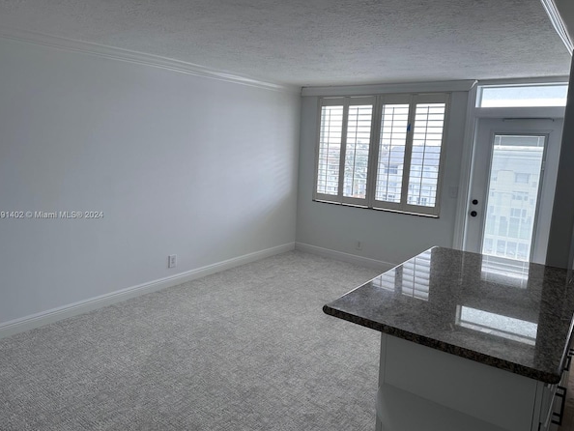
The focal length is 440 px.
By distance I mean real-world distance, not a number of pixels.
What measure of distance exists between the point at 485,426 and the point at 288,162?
15.7 feet

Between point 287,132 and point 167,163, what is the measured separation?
6.57ft

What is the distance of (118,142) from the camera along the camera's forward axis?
154 inches

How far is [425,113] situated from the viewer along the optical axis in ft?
16.5

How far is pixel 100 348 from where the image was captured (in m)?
3.26

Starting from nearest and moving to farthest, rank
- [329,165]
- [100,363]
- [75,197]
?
1. [100,363]
2. [75,197]
3. [329,165]

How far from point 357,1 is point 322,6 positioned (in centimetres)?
19

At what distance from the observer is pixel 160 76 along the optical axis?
416 centimetres

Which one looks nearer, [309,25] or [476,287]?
[476,287]

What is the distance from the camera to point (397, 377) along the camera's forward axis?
1.68m

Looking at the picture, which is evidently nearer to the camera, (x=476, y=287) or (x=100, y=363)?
(x=476, y=287)

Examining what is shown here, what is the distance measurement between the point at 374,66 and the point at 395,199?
74.2 inches

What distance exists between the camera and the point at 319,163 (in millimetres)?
5990

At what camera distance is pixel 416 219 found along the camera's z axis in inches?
206

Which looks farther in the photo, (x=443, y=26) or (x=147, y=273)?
(x=147, y=273)

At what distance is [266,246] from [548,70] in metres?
3.67

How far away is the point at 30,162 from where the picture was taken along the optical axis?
3352 mm

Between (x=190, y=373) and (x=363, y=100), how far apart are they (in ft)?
12.7

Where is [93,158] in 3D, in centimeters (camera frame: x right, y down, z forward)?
(-164, -49, 375)

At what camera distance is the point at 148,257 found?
4362 millimetres

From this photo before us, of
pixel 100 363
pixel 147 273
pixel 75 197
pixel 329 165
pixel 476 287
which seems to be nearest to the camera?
pixel 476 287

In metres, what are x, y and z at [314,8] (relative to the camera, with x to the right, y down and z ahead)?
(0.14, -1.09, 2.32)

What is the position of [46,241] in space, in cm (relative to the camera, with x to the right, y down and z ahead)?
(-192, 20, 355)
